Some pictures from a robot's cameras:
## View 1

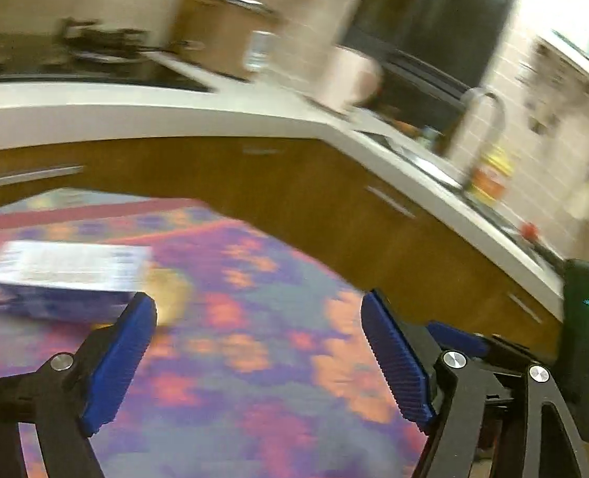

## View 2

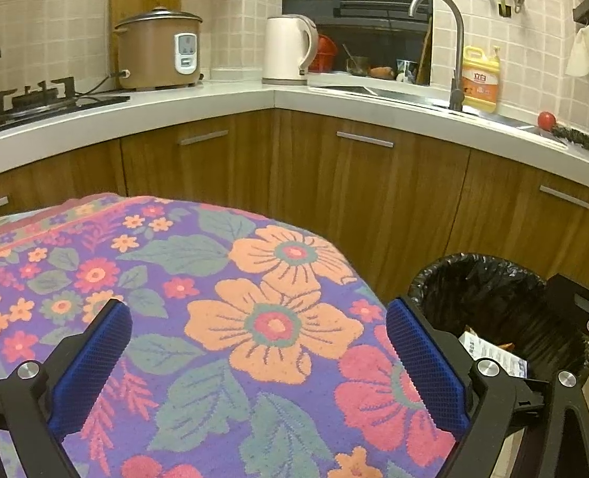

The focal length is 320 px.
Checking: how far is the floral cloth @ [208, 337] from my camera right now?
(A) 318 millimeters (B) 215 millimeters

B

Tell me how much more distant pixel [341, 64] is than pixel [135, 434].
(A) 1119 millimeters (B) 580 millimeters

A

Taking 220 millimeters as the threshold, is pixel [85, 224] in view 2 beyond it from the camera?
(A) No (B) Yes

B

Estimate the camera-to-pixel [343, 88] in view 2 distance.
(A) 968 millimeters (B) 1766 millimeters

A

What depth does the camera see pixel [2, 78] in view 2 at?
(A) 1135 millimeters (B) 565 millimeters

B

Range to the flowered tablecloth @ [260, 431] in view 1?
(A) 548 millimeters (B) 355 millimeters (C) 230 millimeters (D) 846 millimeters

C

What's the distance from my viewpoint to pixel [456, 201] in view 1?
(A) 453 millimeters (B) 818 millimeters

B

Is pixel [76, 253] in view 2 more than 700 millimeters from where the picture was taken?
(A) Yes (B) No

B

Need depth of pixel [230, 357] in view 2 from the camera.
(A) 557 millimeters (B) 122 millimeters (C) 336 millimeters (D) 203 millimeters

D

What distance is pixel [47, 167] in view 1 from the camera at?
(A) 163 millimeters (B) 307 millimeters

B

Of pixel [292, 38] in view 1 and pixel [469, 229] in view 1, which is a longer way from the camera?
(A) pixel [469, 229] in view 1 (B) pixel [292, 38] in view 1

B

